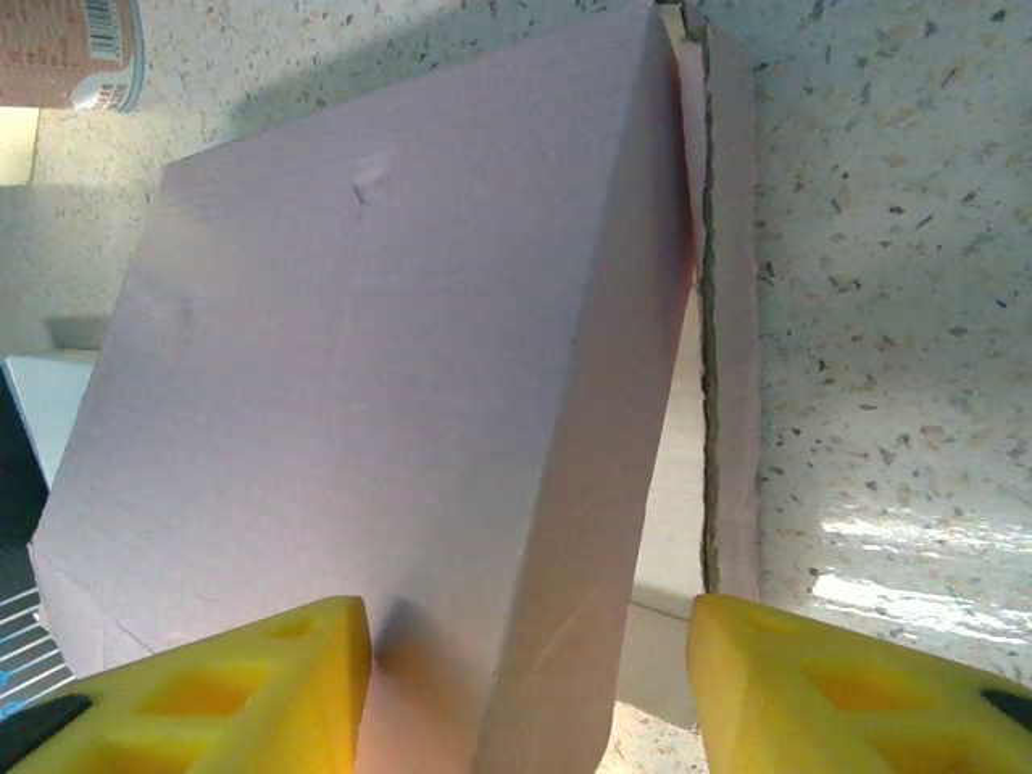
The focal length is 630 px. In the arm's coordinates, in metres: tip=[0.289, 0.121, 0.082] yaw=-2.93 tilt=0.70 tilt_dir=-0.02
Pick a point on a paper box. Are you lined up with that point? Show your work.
Paper box: pixel (381, 379)
Where the gripper would land if it went straight down: (527, 627)
Gap right in the picture ~ -0.041 m
Gap up in the picture ~ 0.028 m
Picture right, in the arm's axes = (cos(yaw), sin(yaw)) = (cos(-2.93), sin(-2.93)) = (-0.978, -0.210)
Picture up, in the arm's axes = (-sin(yaw), cos(yaw)) = (0.210, -0.978)
Move = gap right * picture right + gap up * picture up = -0.041 * (-0.978, -0.210) + 0.028 * (0.210, -0.978) = (0.046, -0.019) m
Target = tip + move = (0.289, 0.121) + (0.046, -0.019) = (0.335, 0.102) m
Distance to move = sqrt(0.046**2 + (-0.019)**2) = 0.050 m
Lined up (within 0.02 m)? 0.050 >= 0.02, so no
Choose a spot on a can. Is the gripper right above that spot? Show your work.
Can: pixel (70, 52)
Where the gripper would land if it went straight down: (527, 627)
Gap right in the picture ~ -0.264 m
Gap up in the picture ~ 0.118 m
Picture right, in the arm's axes = (cos(yaw), sin(yaw)) = (cos(-2.93), sin(-2.93)) = (-0.978, -0.210)
Picture up, in the arm's axes = (-sin(yaw), cos(yaw)) = (0.210, -0.978)
Move = gap right * picture right + gap up * picture up = -0.264 * (-0.978, -0.210) + 0.118 * (0.210, -0.978) = (0.283, -0.060) m
Target = tip + move = (0.289, 0.121) + (0.283, -0.060) = (0.572, 0.061) m
Distance to move = sqrt(0.283**2 + (-0.060)**2) = 0.289 m
Lined up (within 0.02 m)? 0.289 >= 0.02, so no
